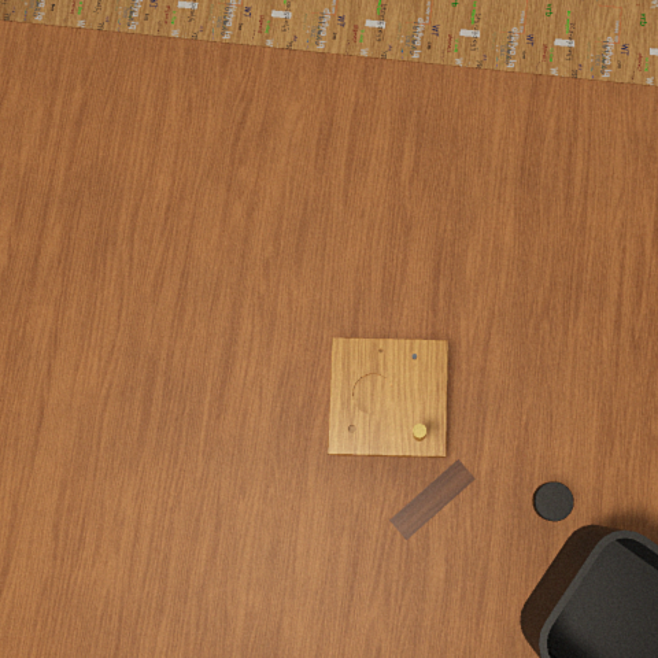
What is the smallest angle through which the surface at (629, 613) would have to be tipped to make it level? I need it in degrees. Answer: 0
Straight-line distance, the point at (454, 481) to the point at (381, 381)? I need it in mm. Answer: 121
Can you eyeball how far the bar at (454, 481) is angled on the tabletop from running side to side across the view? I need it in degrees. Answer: 40
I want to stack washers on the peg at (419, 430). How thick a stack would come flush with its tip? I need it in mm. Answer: 60
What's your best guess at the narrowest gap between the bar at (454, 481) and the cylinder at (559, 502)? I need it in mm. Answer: 58
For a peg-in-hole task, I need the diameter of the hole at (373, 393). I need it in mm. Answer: 40
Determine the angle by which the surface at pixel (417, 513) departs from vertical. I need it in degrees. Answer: 90
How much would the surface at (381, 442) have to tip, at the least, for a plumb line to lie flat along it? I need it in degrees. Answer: 90
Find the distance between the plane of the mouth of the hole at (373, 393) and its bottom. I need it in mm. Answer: 5
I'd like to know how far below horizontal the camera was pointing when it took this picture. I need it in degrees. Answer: 78
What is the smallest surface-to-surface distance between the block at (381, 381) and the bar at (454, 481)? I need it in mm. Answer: 9
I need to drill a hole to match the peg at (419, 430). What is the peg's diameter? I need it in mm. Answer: 12
